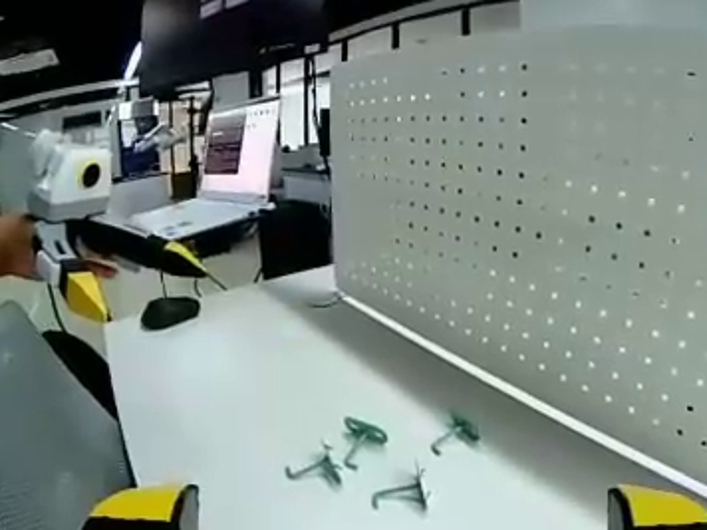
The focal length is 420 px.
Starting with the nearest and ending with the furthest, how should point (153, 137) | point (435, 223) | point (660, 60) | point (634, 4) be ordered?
point (660, 60), point (435, 223), point (634, 4), point (153, 137)

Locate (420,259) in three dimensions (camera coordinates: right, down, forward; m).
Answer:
(0.081, -0.007, 0.506)

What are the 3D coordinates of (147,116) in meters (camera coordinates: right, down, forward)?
(-2.733, -1.981, 4.833)

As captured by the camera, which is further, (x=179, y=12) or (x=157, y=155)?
(x=157, y=155)

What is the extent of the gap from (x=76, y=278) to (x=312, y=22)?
0.614 m

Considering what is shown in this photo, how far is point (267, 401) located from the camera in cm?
42.4

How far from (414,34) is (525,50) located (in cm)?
452.5

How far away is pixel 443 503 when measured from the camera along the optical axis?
283mm

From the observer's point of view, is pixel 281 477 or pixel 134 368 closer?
pixel 281 477

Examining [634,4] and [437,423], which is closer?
[437,423]

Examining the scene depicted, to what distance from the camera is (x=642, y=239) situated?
27.1cm

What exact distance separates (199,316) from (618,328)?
577mm

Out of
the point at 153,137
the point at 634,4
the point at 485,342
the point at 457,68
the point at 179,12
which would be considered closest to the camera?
the point at 457,68

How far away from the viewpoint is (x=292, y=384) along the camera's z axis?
18.02 inches

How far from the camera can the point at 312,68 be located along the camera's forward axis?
5.056 metres

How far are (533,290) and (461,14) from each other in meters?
4.224

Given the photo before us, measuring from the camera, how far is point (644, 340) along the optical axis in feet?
0.918

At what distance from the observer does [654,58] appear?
227 mm

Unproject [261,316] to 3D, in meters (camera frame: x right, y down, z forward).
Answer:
(-0.143, 0.078, 0.634)

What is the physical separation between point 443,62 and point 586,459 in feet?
1.388

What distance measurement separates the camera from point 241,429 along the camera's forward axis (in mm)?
379

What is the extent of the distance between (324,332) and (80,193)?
0.374 m

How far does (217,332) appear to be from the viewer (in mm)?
584
